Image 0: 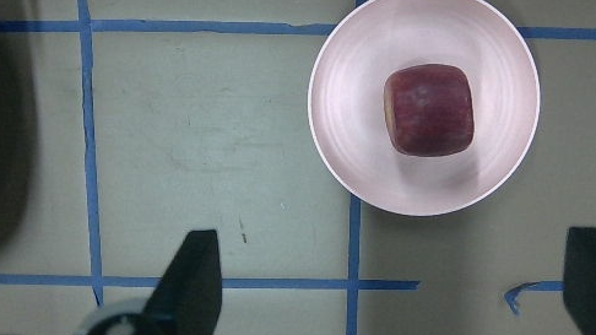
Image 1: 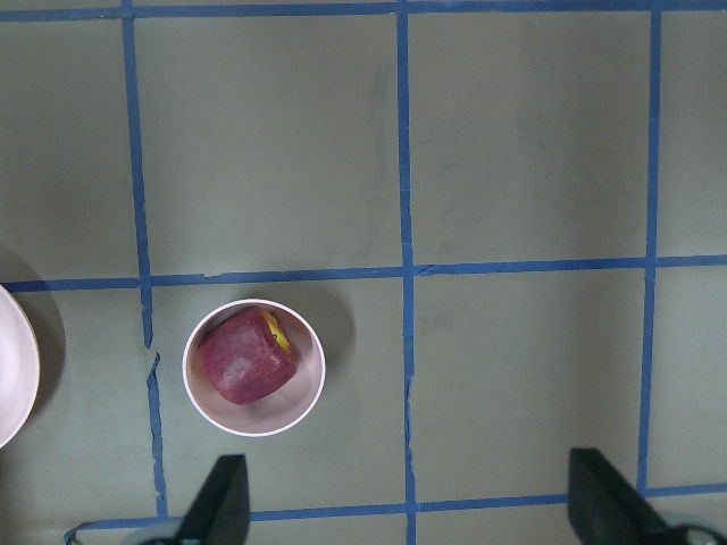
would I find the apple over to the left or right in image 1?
left
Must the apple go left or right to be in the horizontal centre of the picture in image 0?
left
